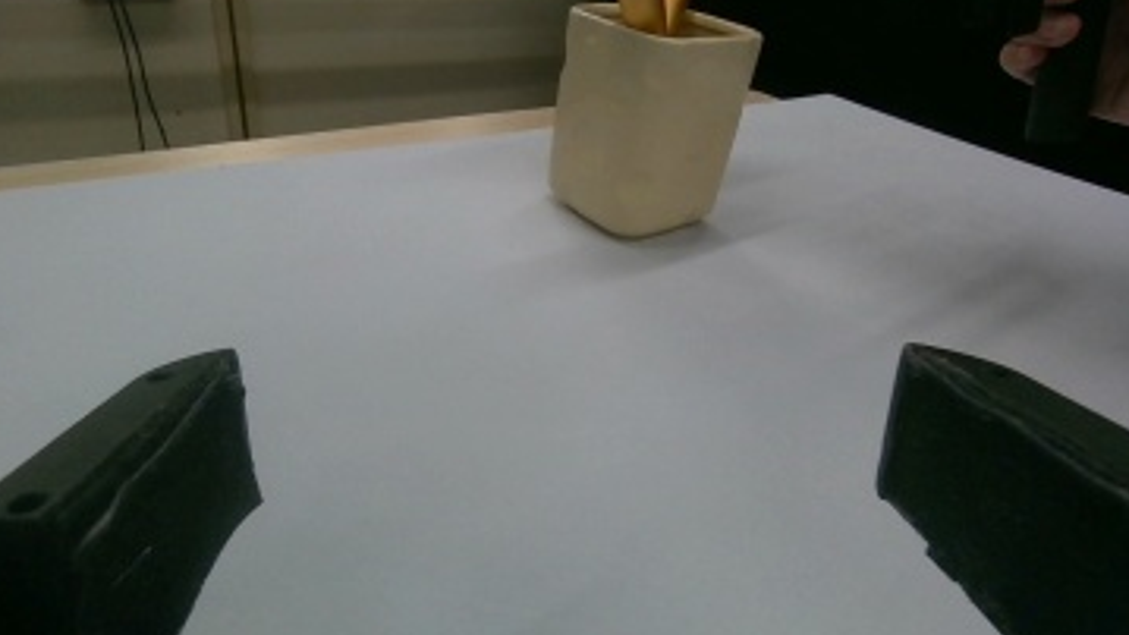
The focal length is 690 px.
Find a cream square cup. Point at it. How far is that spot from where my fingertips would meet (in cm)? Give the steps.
Where the fingertips would meet: pixel (556, 376), depth ≈ 11.4 cm
Cream square cup: pixel (652, 89), depth ≈ 32.8 cm
Forward = object depth - fingertip depth = 32.8 - 11.4 = 21.4 cm
Right of the fingertips ≈ 6.5 cm
Down from the fingertips ≈ -12.4 cm
Straight-line distance = sqrt(forward^2 + right^2 + down^2) = sqrt(21.4^2 + 6.5^2 + (-12.4)^2) = 25.6 cm
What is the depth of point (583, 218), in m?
0.400
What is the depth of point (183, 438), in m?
0.075
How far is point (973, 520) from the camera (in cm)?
8.0
